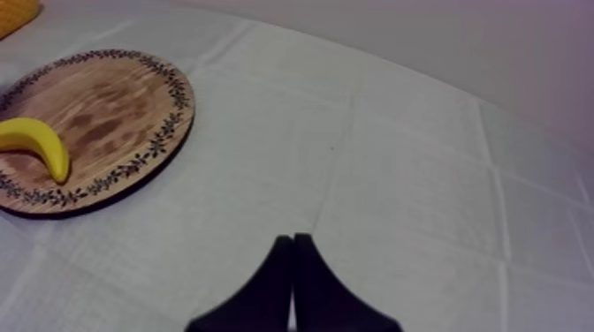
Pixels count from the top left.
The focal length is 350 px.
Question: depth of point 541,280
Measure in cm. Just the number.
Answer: 32.6

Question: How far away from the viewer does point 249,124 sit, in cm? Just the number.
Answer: 40.0

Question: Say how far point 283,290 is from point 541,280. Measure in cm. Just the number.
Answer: 39.2

